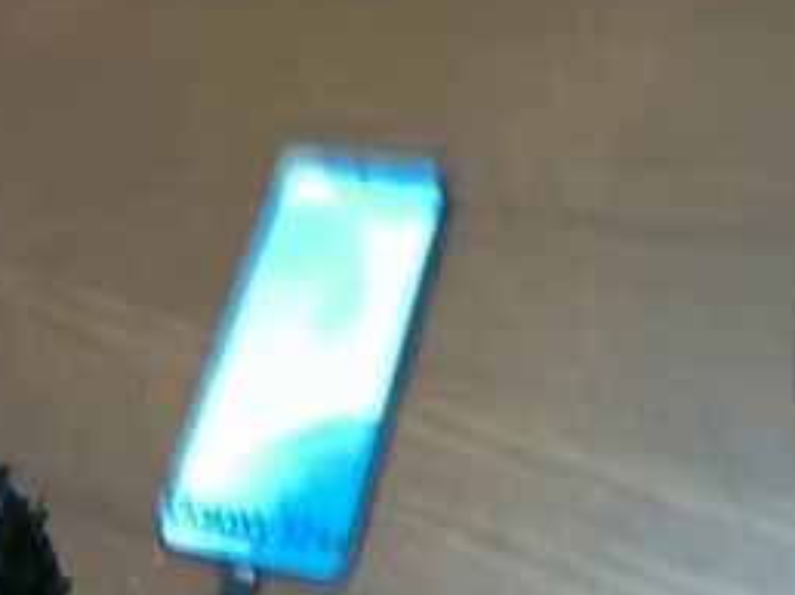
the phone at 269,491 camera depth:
36 centimetres
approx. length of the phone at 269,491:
17 centimetres
